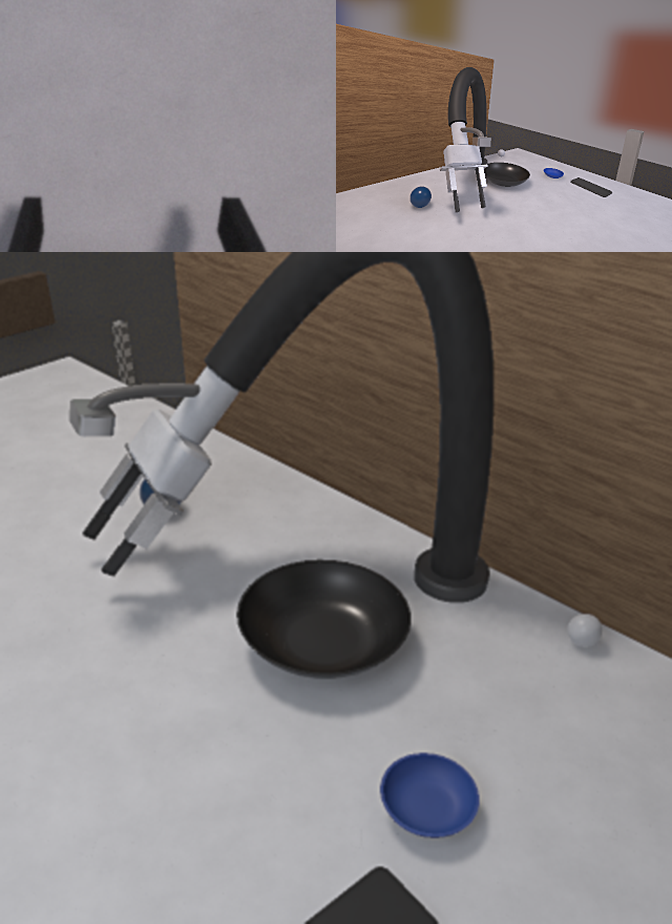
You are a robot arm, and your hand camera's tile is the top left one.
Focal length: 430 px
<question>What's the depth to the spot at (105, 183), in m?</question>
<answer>about 0.195 metres</answer>
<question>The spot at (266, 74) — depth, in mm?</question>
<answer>about 227 millimetres</answer>
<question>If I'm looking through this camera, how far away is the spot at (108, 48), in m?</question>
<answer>about 0.214 metres</answer>
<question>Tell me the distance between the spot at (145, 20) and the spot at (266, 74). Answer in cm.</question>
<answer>about 6.7 centimetres</answer>
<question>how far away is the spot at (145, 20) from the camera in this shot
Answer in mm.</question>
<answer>about 223 millimetres</answer>
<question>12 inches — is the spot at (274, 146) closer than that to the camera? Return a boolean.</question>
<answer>true</answer>
